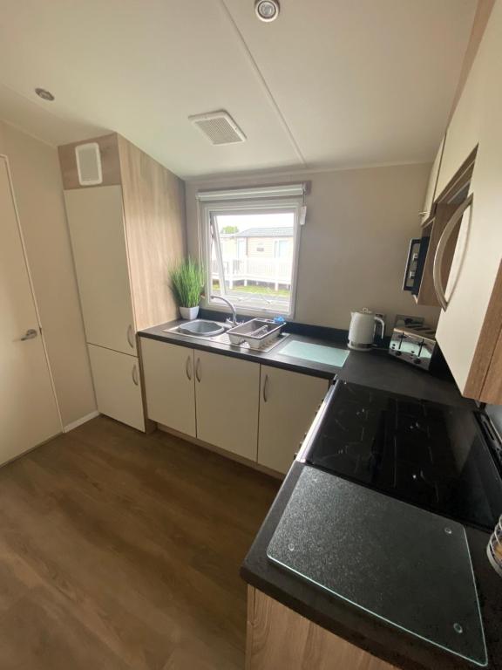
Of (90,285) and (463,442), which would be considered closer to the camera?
(463,442)

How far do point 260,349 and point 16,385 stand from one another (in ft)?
6.09

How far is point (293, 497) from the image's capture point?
28.6 inches

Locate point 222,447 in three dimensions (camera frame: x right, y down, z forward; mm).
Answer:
(-220, 875, 2092)

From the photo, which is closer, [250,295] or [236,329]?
[236,329]

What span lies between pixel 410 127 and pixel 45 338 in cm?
279

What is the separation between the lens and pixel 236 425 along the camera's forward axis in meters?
1.93

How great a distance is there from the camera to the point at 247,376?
1780mm

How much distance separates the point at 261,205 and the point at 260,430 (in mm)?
1717

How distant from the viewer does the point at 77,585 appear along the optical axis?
1321 millimetres

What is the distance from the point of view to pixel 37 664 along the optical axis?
3.51 ft

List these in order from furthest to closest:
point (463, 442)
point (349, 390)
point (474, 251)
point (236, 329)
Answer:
1. point (236, 329)
2. point (349, 390)
3. point (463, 442)
4. point (474, 251)

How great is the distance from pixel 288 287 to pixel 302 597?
6.43 feet

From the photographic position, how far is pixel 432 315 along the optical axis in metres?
1.77

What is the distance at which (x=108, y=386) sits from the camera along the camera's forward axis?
246 cm

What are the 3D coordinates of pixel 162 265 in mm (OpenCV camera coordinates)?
(-744, -582, 2268)

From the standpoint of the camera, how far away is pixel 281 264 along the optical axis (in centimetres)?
223

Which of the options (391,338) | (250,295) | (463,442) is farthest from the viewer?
(250,295)

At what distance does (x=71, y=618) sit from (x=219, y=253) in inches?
96.5

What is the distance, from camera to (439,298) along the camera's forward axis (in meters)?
0.69

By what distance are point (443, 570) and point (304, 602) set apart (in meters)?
0.31

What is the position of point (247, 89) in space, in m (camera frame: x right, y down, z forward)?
(-0.01, -1.15, 1.27)

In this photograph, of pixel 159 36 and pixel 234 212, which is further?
pixel 234 212
